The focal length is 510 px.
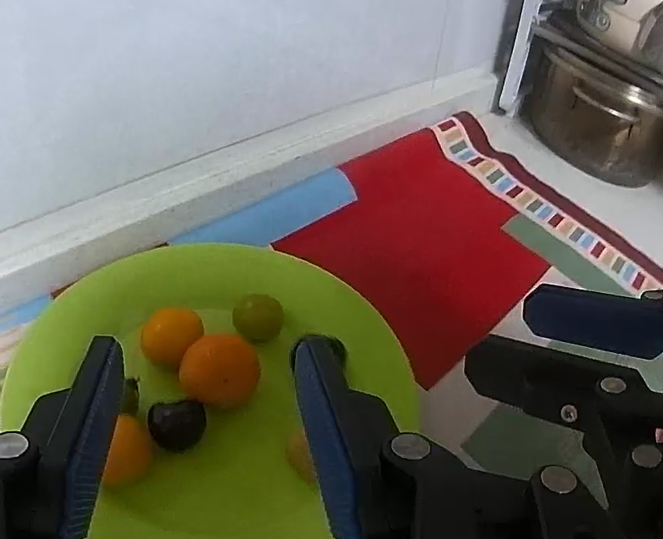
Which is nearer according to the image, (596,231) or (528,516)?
(528,516)

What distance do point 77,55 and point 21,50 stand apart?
0.03 m

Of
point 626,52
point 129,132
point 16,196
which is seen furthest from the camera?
point 626,52

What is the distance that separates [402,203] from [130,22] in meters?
0.26

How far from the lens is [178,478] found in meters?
0.23

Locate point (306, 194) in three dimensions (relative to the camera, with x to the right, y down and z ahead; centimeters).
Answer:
(-1.9, -5.6, 38.5)

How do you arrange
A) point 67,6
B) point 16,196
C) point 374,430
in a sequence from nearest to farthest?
1. point 374,430
2. point 67,6
3. point 16,196

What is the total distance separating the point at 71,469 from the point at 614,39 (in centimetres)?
57.0

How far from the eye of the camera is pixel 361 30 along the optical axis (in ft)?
1.20

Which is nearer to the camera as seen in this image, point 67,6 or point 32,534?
point 32,534

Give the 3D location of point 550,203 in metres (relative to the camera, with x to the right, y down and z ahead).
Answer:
(0.215, -0.057, 0.461)

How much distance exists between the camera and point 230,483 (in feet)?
0.76

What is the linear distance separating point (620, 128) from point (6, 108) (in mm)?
536

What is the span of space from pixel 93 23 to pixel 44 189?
100 millimetres

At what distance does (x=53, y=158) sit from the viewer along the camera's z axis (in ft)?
0.81

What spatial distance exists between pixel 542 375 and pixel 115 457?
18.0cm

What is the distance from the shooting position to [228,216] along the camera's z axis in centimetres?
35.2

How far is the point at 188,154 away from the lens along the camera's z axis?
31.9 centimetres

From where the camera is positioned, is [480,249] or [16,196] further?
[480,249]

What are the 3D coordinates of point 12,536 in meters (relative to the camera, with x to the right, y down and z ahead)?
(-0.043, 0.041, 0.057)

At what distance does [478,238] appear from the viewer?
40.3cm

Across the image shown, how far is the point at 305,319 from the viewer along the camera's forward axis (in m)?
0.30

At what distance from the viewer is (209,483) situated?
23.0 cm
